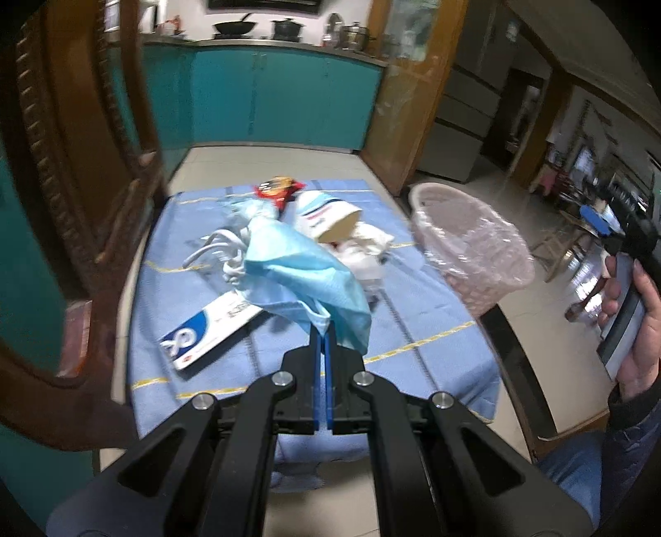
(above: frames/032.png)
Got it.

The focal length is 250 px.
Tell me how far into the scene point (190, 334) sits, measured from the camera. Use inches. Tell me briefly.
The image puts point (190, 334) at a depth of 8.0 inches.
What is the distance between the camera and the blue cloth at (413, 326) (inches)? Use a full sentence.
The camera is separated from the blue cloth at (413, 326) by 10.8 inches.
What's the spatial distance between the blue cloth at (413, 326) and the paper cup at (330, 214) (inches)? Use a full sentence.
A straight line from the blue cloth at (413, 326) to the paper cup at (330, 214) would be 6.5 inches long.
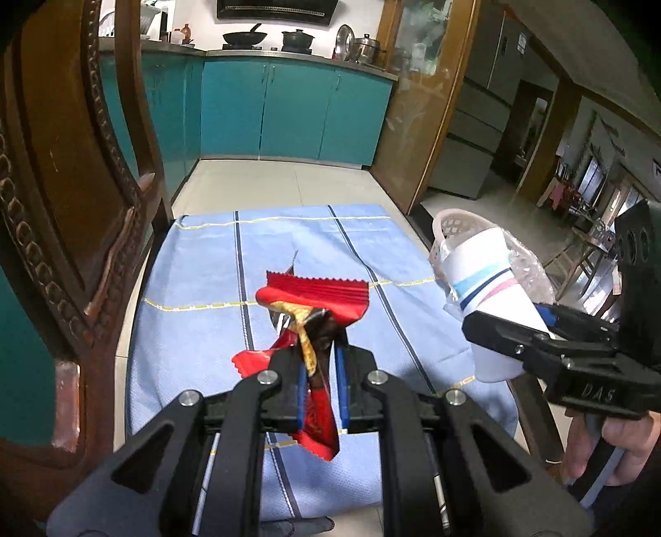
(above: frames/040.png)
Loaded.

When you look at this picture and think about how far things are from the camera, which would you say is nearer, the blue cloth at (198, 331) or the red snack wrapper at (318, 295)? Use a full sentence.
Out of the blue cloth at (198, 331) and the red snack wrapper at (318, 295), closest to the camera is the red snack wrapper.
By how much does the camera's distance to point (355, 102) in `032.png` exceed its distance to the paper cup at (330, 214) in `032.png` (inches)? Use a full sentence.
The camera's distance to point (355, 102) in `032.png` is greater than its distance to the paper cup at (330, 214) in `032.png` by 47.7 inches.
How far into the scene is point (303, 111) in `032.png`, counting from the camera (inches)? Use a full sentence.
As far as I can tell, point (303, 111) in `032.png` is 59.1 inches from the camera.
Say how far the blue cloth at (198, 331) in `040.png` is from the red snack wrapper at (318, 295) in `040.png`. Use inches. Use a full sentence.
The distance of the blue cloth at (198, 331) in `040.png` from the red snack wrapper at (318, 295) in `040.png` is about 7.8 inches.
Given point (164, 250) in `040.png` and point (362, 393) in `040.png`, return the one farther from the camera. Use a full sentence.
Given point (164, 250) in `040.png` and point (362, 393) in `040.png`, the farther one from the lens is point (164, 250) in `040.png`.
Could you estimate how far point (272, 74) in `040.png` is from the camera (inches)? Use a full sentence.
The z-distance from the camera to point (272, 74) in `040.png` is 48.3 inches.
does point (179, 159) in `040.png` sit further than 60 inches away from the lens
no
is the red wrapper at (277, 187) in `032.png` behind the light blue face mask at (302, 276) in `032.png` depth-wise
yes
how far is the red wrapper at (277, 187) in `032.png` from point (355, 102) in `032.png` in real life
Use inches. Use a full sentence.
The segment joining point (355, 102) in `032.png` and the red wrapper at (277, 187) in `032.png` has a length of 61.9 inches.
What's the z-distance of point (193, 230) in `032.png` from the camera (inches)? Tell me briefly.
Point (193, 230) in `032.png` lies at roughly 12.8 inches from the camera.
